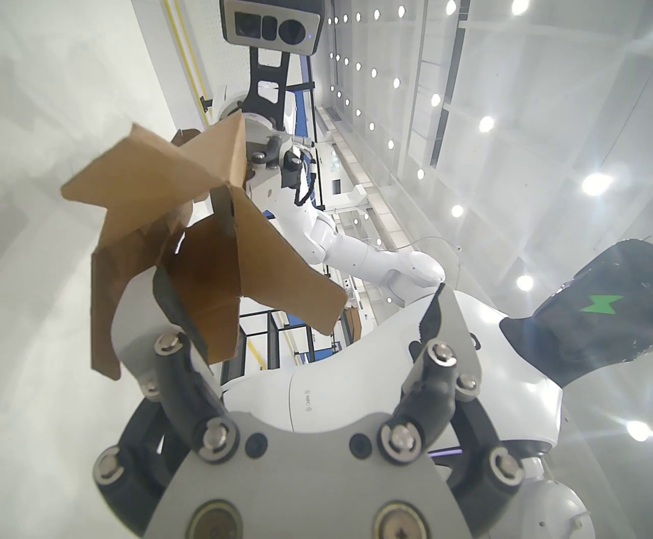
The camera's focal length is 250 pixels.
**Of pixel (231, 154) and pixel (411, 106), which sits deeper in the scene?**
pixel (411, 106)

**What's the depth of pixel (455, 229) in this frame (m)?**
4.54

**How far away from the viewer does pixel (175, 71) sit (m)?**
2.00

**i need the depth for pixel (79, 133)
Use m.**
0.26

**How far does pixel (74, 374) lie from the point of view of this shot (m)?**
0.22

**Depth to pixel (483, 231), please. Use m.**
3.96

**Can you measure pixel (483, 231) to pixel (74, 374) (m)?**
4.92

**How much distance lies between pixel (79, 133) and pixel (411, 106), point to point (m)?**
5.90

